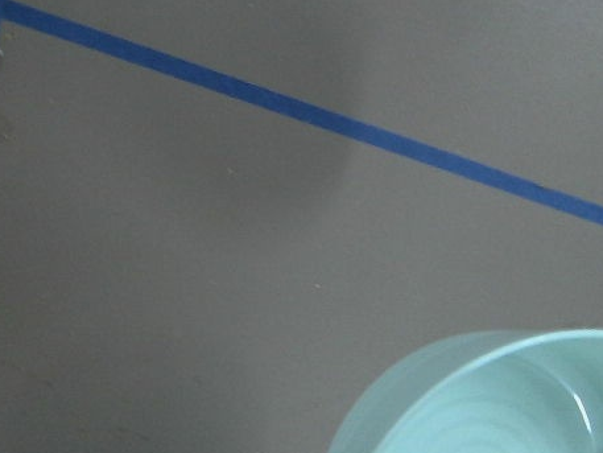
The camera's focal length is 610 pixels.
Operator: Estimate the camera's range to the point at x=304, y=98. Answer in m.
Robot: approx. 0.323 m
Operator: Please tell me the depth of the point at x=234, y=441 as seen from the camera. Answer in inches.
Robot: approx. 13.6 in
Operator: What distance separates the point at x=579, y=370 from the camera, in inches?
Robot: approx. 7.8 in
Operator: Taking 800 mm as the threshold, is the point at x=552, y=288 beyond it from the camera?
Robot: nope
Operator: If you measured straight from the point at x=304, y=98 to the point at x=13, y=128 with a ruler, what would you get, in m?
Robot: approx. 0.149 m
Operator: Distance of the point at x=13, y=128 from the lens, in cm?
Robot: approx. 30.6 cm
